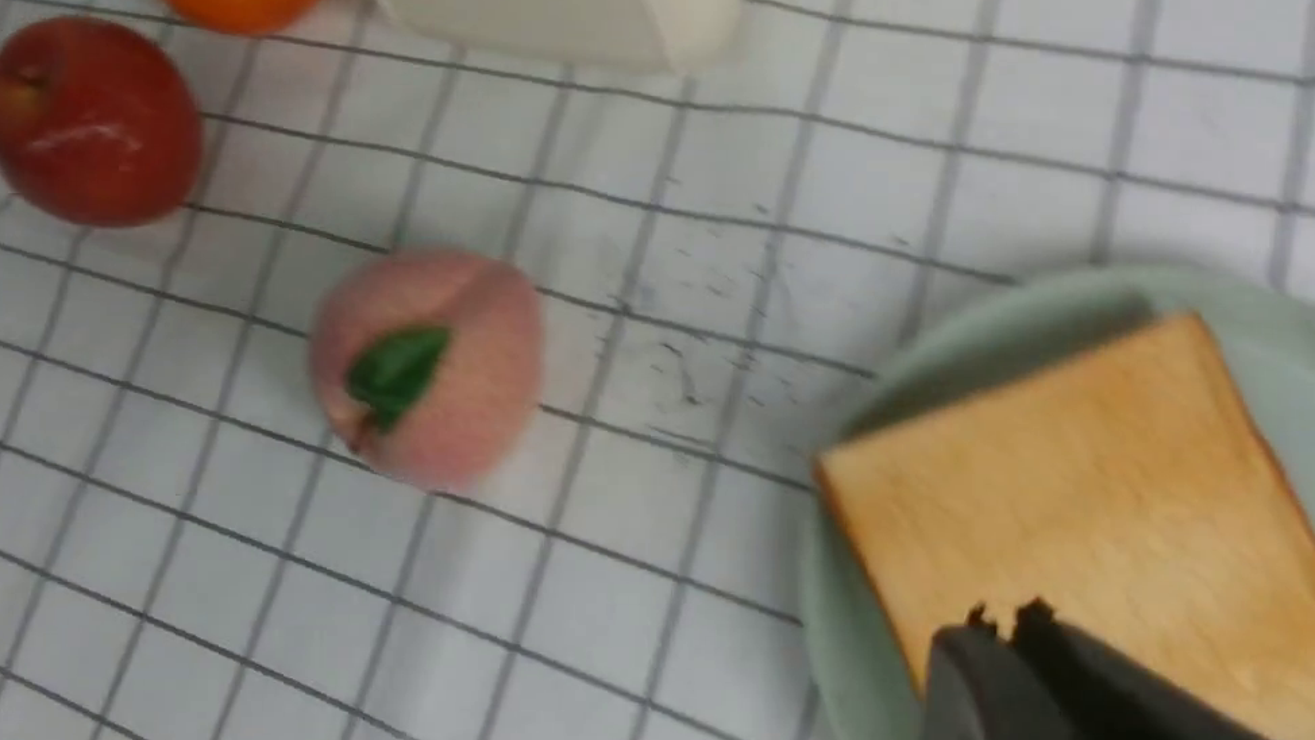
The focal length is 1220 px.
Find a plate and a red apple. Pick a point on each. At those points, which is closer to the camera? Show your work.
Plate: at (1294, 349), depth ≈ 34.5 cm
Red apple: at (88, 103), depth ≈ 44.7 cm
Comparison: 34.5 < 44.7
Closer: plate
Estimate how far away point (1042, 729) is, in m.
0.091
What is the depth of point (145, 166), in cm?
45.8
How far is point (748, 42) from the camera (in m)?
0.444
